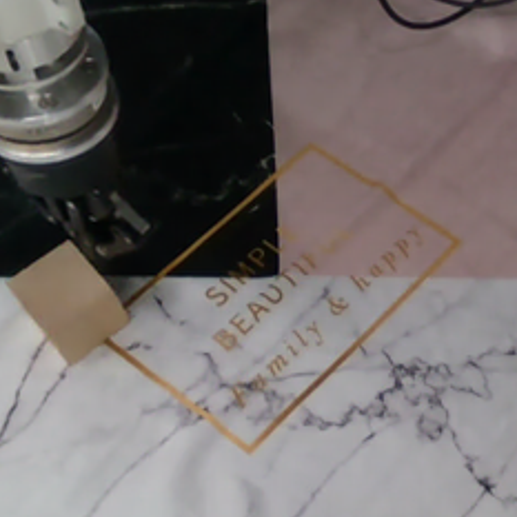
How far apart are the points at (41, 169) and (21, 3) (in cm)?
13.0
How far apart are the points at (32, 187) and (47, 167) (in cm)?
2.6
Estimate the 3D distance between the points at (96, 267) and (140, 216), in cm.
9.7
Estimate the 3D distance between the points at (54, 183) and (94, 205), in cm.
3.9
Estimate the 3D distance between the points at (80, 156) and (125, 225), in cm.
6.8
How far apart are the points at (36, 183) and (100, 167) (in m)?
0.041
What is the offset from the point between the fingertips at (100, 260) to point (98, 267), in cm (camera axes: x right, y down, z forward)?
0.1, 0.5, -1.0
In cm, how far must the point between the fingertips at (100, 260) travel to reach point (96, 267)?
1.4
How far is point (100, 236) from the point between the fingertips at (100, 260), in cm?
5.6
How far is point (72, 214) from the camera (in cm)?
69.3
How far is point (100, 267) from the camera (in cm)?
77.4
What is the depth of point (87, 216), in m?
0.703
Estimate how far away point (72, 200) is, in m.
0.688
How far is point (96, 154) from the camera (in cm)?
65.1
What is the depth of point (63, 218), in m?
0.726
